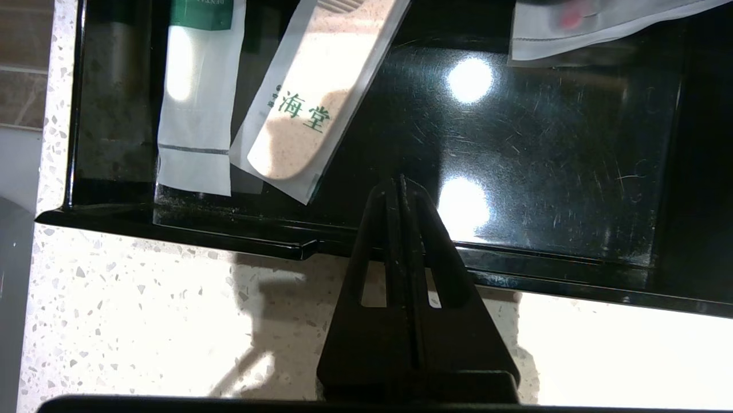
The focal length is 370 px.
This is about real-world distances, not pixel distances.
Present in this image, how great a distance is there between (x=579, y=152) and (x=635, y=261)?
0.05 meters

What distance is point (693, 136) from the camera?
0.464ft

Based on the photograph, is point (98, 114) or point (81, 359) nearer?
point (98, 114)

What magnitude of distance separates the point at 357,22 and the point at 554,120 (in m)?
0.09

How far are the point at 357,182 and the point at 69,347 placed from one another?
162 mm

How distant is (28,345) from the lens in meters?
0.18

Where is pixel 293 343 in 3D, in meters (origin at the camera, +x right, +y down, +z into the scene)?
(-0.033, 0.060, 0.169)

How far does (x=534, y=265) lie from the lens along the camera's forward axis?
0.14 metres

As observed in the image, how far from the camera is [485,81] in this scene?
153 mm

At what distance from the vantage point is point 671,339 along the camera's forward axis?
0.502ft

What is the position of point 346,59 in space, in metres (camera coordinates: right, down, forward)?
(-0.009, -0.063, 0.157)

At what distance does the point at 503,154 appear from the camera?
0.15m

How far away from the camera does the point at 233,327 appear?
171 millimetres

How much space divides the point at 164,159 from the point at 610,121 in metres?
0.19

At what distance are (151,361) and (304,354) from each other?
0.245 ft

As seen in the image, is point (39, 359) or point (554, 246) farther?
point (39, 359)

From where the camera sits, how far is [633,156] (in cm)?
14.9

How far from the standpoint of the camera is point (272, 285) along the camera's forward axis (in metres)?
0.17

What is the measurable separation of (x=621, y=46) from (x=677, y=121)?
0.04 meters

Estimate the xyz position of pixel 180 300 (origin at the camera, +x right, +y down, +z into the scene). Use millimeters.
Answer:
(-87, 42, 173)
